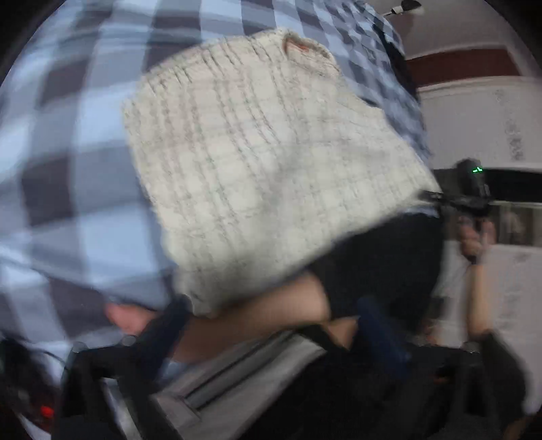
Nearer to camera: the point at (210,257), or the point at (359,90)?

the point at (210,257)

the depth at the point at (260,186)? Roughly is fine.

25 centimeters

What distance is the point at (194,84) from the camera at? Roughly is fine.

20 centimeters

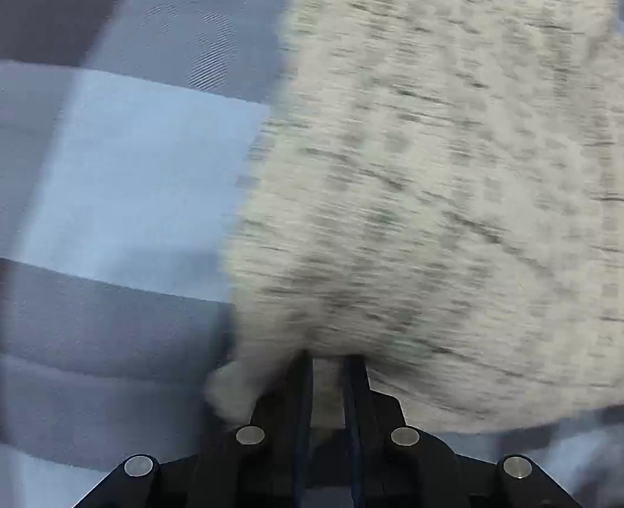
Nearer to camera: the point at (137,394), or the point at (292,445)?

the point at (292,445)

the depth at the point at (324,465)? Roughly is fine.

14 centimeters

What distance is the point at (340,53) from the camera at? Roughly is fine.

12 centimeters

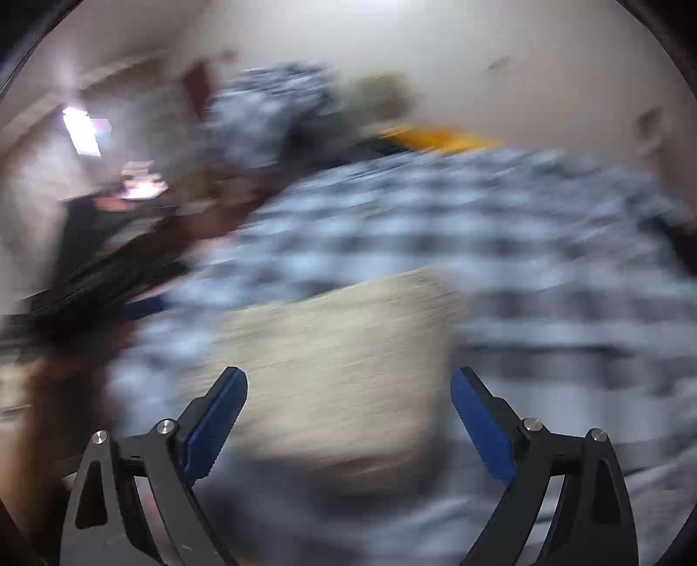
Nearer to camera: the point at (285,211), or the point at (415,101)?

the point at (285,211)

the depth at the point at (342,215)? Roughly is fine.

61 centimeters

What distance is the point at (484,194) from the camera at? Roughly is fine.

53 centimeters

